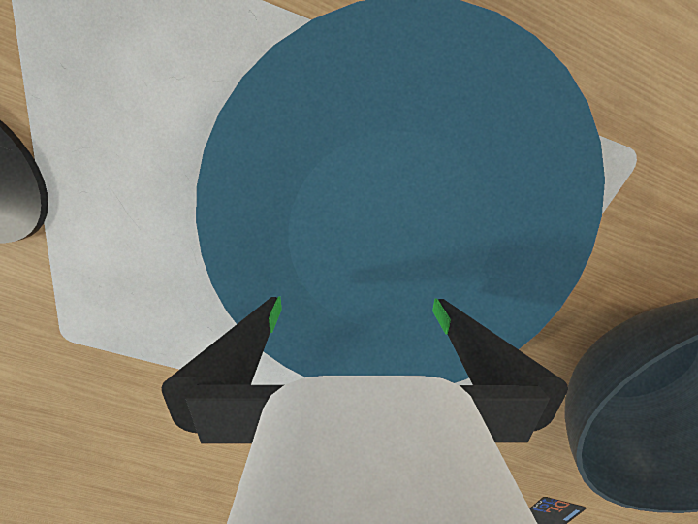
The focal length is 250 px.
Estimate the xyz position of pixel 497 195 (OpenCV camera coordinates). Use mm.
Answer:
(86, -38, 144)

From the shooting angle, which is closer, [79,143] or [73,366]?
[79,143]

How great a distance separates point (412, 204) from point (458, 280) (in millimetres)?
61

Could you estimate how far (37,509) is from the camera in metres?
0.297

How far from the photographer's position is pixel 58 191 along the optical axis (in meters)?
0.154

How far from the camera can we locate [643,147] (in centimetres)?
13.9

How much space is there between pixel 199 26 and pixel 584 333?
1.005ft

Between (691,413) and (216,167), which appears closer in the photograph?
(216,167)

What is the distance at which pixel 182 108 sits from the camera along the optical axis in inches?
5.35

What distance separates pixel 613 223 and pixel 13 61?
13.76 inches

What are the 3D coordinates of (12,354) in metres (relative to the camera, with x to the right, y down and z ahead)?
(-0.279, 0.077, 0.206)

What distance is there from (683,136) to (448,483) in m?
0.216

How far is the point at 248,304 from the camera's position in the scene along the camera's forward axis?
6.40 inches

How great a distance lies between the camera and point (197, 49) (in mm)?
126

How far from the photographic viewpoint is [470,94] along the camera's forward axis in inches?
4.74

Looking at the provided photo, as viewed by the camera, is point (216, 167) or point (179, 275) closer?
point (216, 167)

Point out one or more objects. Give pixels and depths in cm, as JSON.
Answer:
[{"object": "bowl", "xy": [643, 415], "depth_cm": 20.3}, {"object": "card", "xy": [555, 510], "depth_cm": 27.1}, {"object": "plate", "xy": [399, 186], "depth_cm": 14.5}]

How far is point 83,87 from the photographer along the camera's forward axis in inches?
5.25
